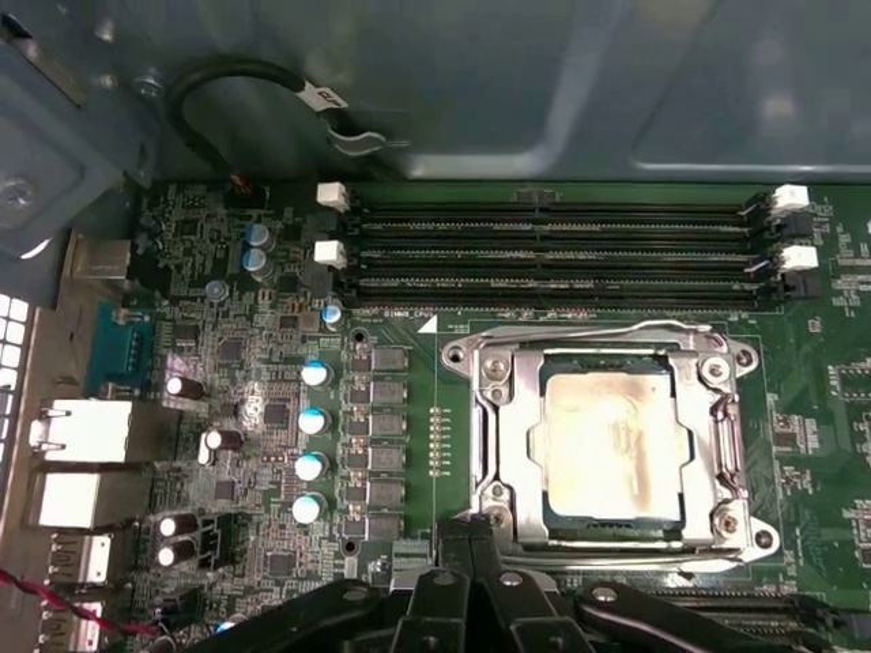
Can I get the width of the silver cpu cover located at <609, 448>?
8.3 cm
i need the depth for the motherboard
16.9 cm
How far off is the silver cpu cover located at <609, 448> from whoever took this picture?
16.2 cm
